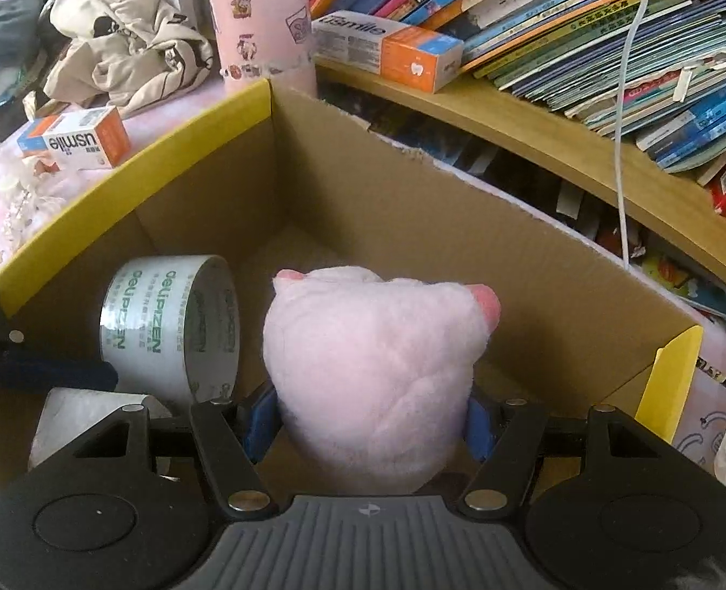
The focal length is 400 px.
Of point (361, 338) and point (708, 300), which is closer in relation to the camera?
point (361, 338)

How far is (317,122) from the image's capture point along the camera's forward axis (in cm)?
19.0

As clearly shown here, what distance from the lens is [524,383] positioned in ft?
0.70

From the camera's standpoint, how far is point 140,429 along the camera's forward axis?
0.07m

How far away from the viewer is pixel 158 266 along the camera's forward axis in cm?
17.1

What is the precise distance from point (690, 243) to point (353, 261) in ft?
0.88

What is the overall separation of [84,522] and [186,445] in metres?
0.04

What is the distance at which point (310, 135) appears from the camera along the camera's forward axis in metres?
0.20

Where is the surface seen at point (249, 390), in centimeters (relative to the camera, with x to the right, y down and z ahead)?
(-6.5, 5.5, 22.2)

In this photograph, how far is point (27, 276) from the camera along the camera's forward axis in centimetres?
13.8

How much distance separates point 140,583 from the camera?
35mm

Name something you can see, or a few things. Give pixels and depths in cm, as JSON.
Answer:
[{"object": "tape roll", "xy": [169, 327], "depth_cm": 15.4}, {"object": "pink plush paw", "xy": [375, 360], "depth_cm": 10.4}, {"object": "charger", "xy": [77, 414], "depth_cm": 11.3}, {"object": "toothpaste box", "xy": [74, 138], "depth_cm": 30.6}]

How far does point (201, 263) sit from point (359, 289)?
0.09 meters

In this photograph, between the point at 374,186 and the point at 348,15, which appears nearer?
the point at 374,186

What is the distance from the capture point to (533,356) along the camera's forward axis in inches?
7.45

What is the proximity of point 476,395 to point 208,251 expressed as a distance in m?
0.18

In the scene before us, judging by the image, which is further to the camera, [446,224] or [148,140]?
[148,140]

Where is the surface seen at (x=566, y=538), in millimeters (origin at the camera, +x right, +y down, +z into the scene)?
(29, 35, 45)
